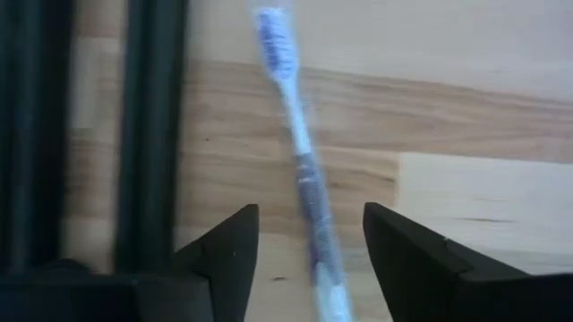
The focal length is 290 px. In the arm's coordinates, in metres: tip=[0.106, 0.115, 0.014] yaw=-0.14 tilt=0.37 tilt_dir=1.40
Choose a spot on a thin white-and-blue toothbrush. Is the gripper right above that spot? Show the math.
Thin white-and-blue toothbrush: pixel (300, 161)
Spot straight below the gripper: (309, 205)
Gap right in the image ≈ -0.004 m
Gap up in the image ≈ 0.021 m
Image right, in the arm's axes = (cos(yaw), sin(yaw)) = (cos(-0.14), sin(-0.14)) = (0.990, -0.140)
Image up, in the arm's axes = (-sin(yaw), cos(yaw)) = (0.140, 0.990)
Move = gap right × image right + gap up × image up = -0.004 × (0.990, -0.140) + 0.021 × (0.140, 0.990) = (-0.001, 0.021) m
Target = tip + move = (0.106, 0.115) + (-0.001, 0.021) = (0.105, 0.136) m
Distance to move = √((-0.001)² + 0.021²) = 0.021 m
Lined up (within 0.02 m)? 0.021 ≥ 0.02, so no
